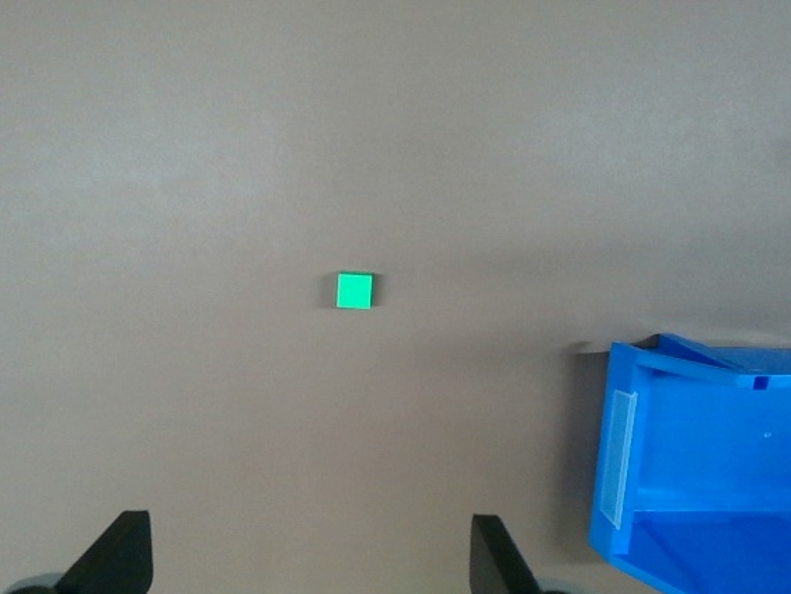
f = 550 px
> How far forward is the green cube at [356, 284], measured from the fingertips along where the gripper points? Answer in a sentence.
For the fingertips to be even with the green cube at [356, 284], the arm must advance 41.5 centimetres.
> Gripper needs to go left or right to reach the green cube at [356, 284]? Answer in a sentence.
In this image, the green cube at [356, 284] sits on the gripper's right.
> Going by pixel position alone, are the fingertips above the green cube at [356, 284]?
No.
